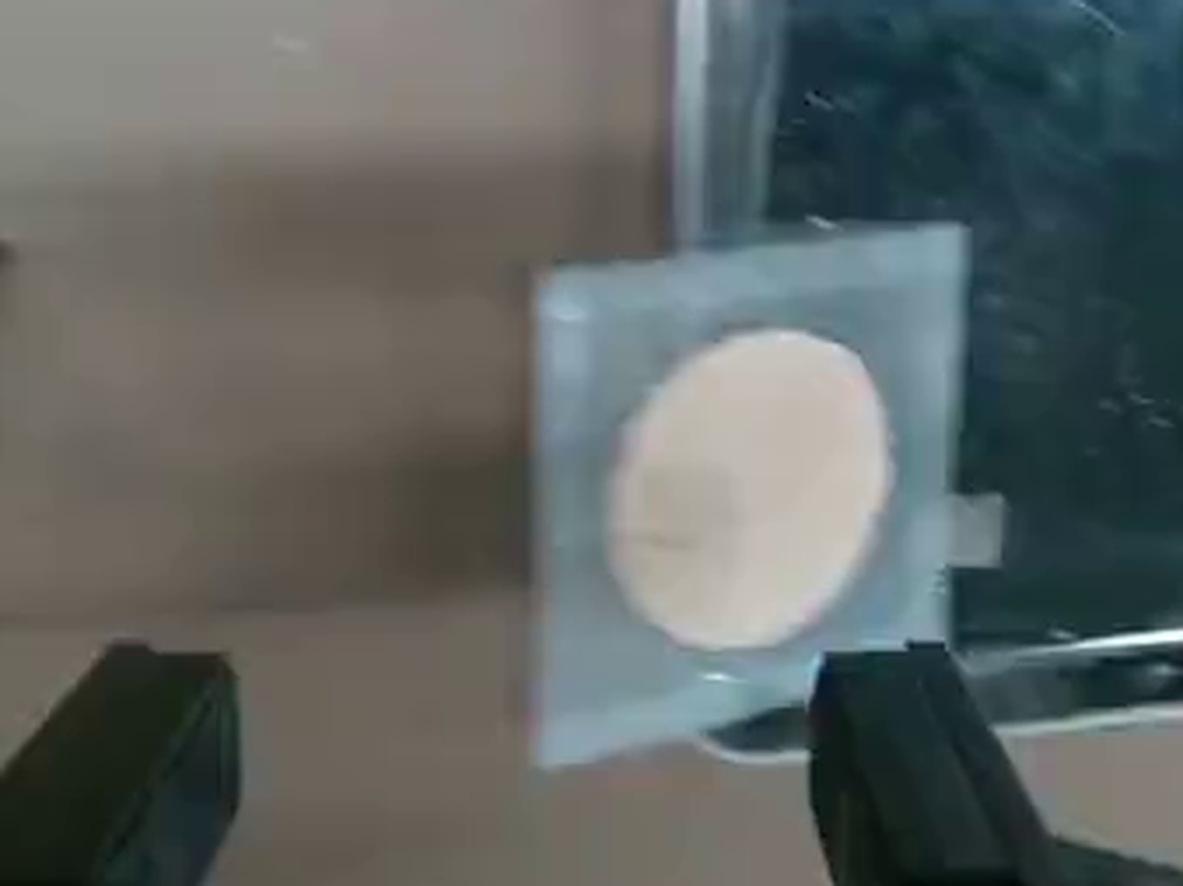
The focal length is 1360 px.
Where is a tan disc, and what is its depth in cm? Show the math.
Pixel: (747, 481)
Endpoints: (749, 334), (749, 649)
Size in the image = 649 - 334 = 315 px
Actual size ≈ 8.3 cm
Depth = focal length · actual size / size in the image = 1360 · 8.3 / 315 = 35.8 cm
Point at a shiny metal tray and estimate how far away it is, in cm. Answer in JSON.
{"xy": [1065, 92], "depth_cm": 35.9}
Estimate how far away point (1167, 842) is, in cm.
41.4
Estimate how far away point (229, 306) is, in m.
0.321
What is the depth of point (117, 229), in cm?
31.2
